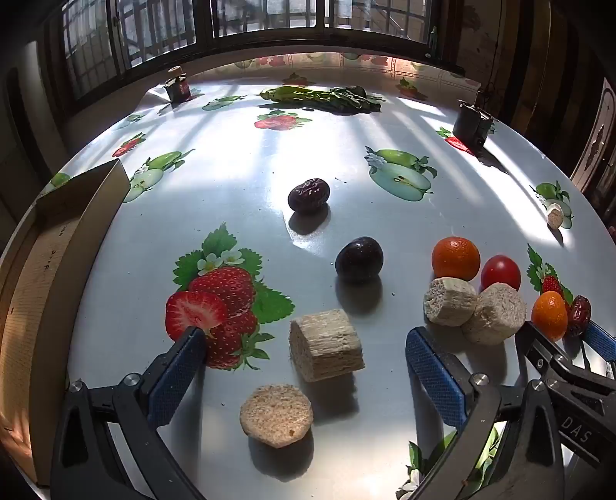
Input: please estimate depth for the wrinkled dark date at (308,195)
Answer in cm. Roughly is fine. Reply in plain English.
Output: Roughly 15 cm from the viewpoint.
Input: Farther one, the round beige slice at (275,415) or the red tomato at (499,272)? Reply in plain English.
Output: The farther one is the red tomato.
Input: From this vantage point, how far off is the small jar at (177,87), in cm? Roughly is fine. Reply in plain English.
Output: About 39 cm.
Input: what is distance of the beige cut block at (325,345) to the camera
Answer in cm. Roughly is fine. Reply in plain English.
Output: Somewhere near 8 cm.
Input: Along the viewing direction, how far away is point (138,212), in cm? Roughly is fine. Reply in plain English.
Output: Its depth is about 17 cm.
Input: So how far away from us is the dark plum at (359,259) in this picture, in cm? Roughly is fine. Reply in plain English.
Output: Approximately 12 cm.
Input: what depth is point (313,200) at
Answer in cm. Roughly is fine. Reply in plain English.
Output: Maybe 15 cm.
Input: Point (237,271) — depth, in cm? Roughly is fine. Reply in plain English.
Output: About 13 cm.
